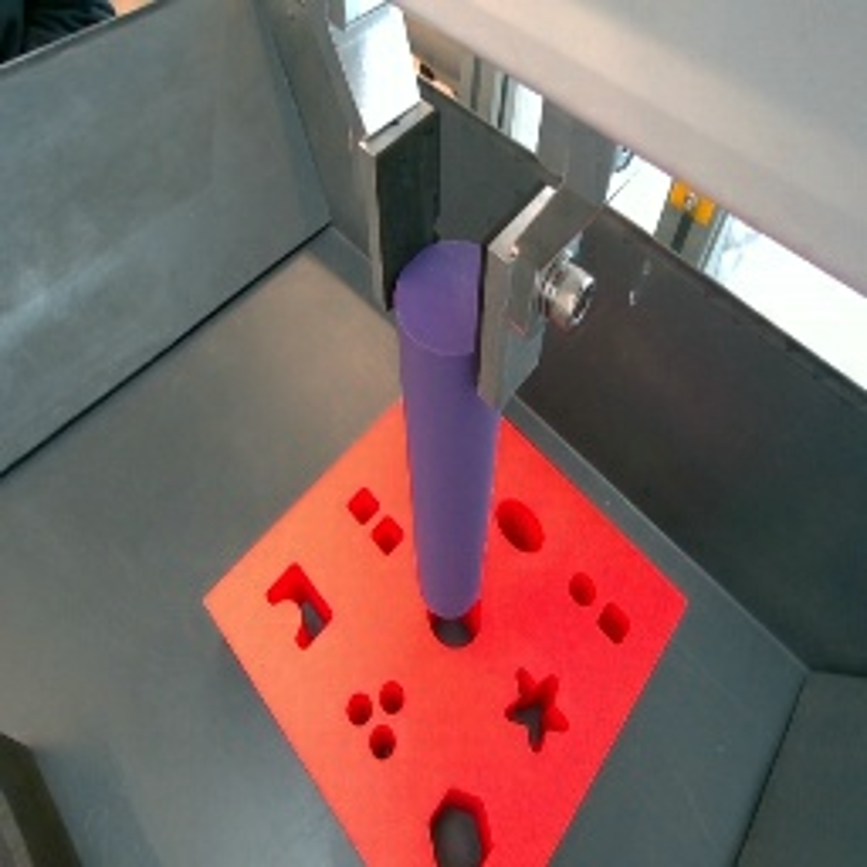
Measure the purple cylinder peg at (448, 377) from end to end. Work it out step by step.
Real span ≈ 13.6 cm
Endpoints: (436, 245), (469, 606)
Span in the image = √((469 - 436)² + (606 - 245)²) = 363 px
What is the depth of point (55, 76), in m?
0.442
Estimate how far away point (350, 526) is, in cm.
36.8
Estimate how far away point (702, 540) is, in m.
0.408
